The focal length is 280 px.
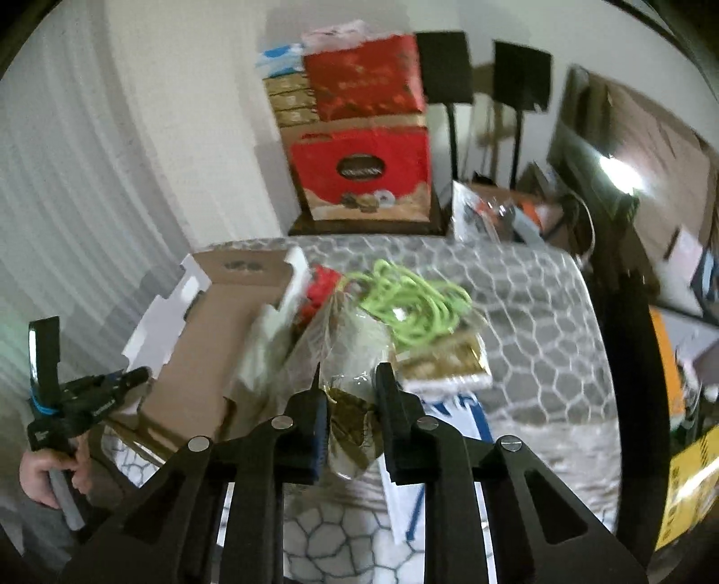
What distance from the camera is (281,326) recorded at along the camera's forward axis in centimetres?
25.5

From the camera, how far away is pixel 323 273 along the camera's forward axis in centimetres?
30.6

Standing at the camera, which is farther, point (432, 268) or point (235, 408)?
point (432, 268)

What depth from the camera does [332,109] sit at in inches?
23.11

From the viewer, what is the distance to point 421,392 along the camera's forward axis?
0.214m

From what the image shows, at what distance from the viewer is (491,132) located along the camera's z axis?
81.0 cm

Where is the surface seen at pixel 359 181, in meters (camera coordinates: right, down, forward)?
(0.016, -0.287, 0.640)

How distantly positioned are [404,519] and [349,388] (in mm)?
148

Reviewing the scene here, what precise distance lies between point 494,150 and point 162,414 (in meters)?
1.212

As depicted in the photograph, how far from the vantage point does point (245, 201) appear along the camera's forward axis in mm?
550

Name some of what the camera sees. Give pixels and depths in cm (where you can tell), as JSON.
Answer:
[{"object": "box", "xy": [202, 360], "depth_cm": 28.9}, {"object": "dark screen", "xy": [593, 148]}, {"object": "gold-patterned packet", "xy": [445, 364], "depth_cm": 21.8}]

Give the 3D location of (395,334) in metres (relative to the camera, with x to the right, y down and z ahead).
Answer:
(0.038, 0.033, 0.245)

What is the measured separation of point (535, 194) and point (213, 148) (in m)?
1.020

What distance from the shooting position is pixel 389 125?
581 millimetres

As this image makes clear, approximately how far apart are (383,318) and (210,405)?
0.665ft

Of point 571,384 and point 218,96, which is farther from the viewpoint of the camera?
point 218,96

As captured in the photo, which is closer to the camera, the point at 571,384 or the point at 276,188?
the point at 571,384

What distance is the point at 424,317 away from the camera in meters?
0.245
